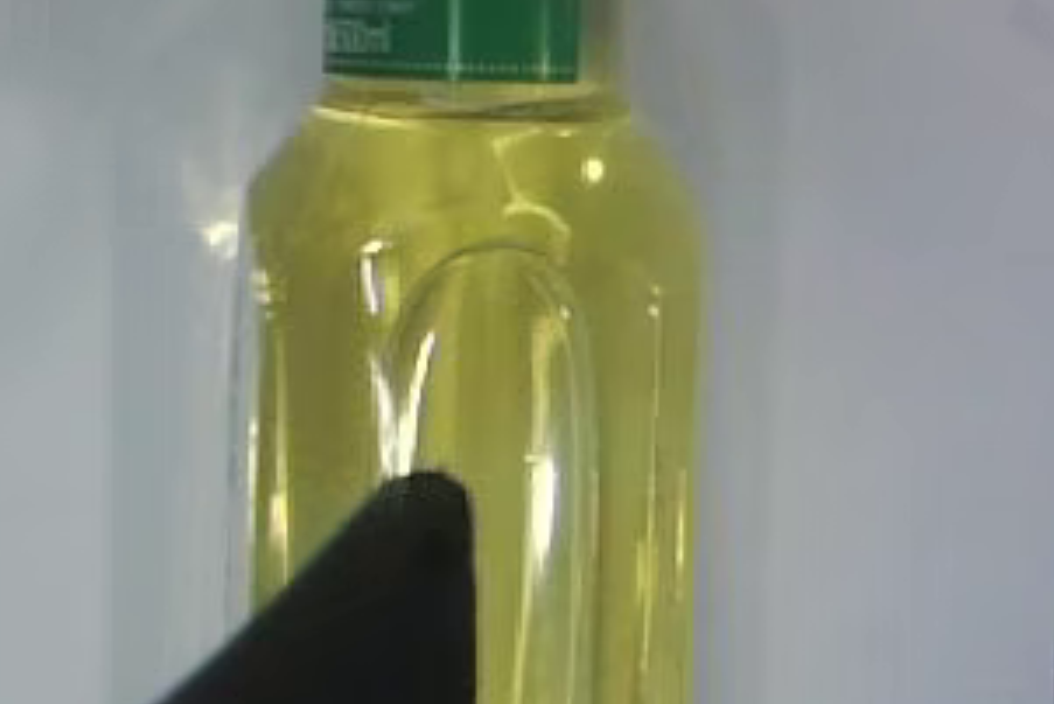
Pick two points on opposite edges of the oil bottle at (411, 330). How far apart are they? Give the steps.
Actual size ≈ 6.3 cm
Edge pixels: (246, 330), (698, 330)
Size in the image = 698 - 246 = 452 px
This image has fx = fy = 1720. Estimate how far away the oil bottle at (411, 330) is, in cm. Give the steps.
Depth = focal length × actual size / size in the image = 1720 × 6.3 / 452 = 24.0 cm
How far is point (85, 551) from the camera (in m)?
0.260
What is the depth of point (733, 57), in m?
0.280
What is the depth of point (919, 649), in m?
0.297
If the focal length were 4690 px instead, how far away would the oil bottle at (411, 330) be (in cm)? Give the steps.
Depth = focal length × actual size / size in the image = 4690 × 6.3 / 452 = 65.4 cm
